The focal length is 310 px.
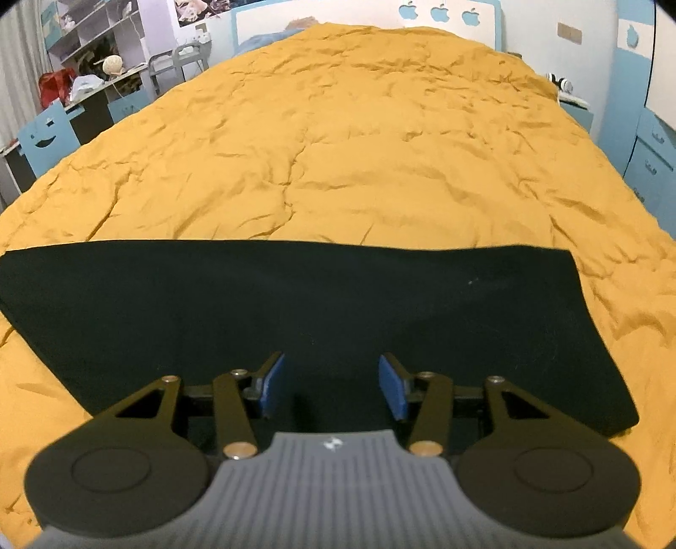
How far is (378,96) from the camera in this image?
708 millimetres

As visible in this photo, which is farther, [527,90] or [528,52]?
[528,52]

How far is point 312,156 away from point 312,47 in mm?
979

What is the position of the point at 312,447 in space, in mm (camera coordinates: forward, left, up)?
(60, 5, -35)

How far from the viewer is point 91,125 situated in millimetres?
1547

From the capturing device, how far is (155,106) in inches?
31.42

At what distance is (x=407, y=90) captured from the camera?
2.410 ft

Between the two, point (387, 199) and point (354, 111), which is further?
point (354, 111)

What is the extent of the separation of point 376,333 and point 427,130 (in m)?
0.469

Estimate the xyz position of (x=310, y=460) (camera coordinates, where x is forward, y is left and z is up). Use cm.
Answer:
(5.6, 0.5, -3.6)

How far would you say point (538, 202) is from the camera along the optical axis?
0.337 metres

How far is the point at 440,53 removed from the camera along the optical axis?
94.0 centimetres

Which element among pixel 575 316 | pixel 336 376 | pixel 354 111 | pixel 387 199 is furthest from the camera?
pixel 354 111

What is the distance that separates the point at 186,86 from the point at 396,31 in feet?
3.050

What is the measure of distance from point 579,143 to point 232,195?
0.765 metres

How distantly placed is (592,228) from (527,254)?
0.172 metres

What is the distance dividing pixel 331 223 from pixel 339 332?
18.1 centimetres

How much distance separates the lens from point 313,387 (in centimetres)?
16.7

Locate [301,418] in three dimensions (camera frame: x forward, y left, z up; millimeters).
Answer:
(153, 18, -71)

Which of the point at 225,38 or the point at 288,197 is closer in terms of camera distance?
the point at 288,197

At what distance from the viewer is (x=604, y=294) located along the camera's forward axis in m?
0.232

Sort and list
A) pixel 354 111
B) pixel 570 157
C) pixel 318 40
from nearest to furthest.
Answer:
pixel 570 157, pixel 354 111, pixel 318 40

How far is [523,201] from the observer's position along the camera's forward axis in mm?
339
